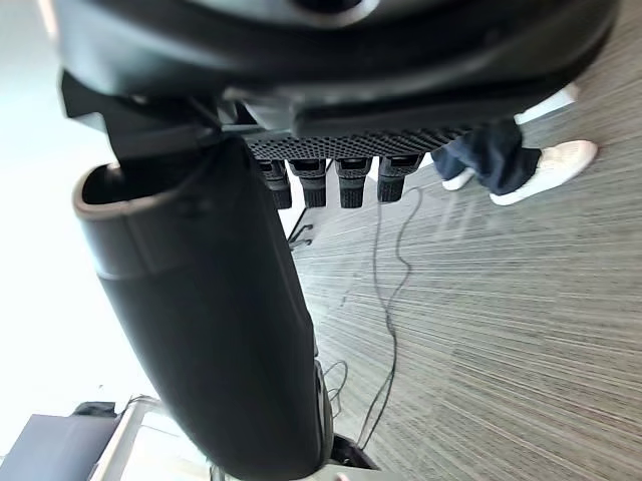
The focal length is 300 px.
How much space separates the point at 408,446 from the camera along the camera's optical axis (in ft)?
2.975

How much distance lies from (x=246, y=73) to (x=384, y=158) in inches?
3.12

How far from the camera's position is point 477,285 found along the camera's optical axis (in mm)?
973

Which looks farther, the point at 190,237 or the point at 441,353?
the point at 441,353

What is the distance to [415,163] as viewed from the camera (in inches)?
4.74

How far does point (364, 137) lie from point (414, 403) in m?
1.068

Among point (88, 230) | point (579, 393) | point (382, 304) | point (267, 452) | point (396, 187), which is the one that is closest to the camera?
point (88, 230)

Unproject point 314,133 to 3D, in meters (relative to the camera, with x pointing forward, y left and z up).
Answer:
(0.058, 0.003, 0.021)

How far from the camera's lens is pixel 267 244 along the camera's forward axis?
0.199 feet

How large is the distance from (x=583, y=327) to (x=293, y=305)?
0.848 m

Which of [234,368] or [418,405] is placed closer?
[234,368]

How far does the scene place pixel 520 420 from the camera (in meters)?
0.694

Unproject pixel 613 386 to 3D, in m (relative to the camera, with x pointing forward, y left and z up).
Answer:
(0.580, -0.557, -0.278)

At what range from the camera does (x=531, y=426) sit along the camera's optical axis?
0.668 metres

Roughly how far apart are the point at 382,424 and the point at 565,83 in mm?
1180

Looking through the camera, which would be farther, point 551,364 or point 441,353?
point 441,353

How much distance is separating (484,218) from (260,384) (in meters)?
1.192

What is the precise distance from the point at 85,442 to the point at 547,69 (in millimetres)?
1230

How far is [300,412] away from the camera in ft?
0.235

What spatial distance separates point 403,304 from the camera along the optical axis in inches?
49.31

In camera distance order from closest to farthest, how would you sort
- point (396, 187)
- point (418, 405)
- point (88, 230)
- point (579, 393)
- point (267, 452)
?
point (88, 230) < point (267, 452) < point (396, 187) < point (579, 393) < point (418, 405)

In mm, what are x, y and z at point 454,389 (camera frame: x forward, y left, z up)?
(866, -363, -416)

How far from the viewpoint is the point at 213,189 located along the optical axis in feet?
0.170
